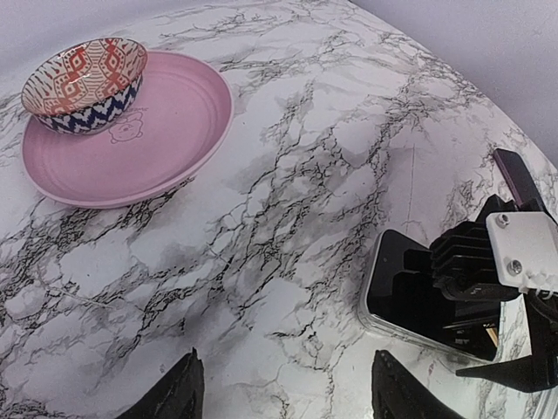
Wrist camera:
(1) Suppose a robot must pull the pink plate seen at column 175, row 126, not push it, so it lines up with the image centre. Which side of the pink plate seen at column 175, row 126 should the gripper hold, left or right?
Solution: Right
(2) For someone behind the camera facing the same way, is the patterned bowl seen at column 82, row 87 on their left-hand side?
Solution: Yes
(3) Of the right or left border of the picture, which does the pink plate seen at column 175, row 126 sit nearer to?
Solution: Left
